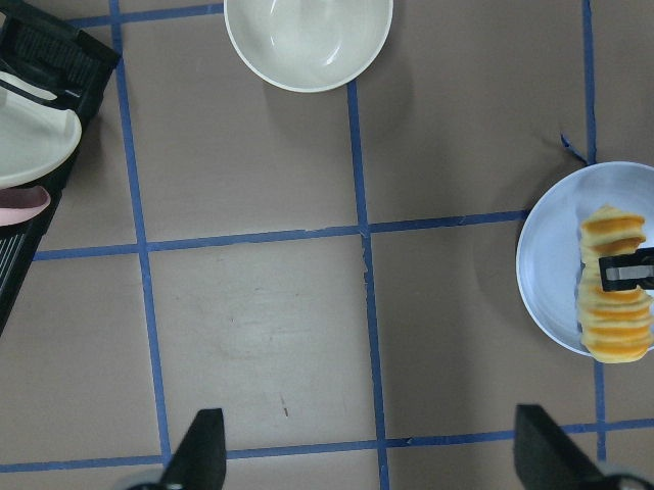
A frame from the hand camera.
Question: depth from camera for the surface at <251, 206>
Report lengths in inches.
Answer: The depth is 19.8 inches.

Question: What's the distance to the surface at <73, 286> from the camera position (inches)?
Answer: 20.3 inches from the camera.

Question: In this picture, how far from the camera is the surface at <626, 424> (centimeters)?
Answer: 51.7 centimeters.

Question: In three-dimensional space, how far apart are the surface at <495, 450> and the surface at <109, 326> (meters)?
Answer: Estimated: 0.445 meters.

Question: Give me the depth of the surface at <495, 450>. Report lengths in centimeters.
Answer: 52.2 centimeters from the camera.

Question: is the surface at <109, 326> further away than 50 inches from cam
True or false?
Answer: false

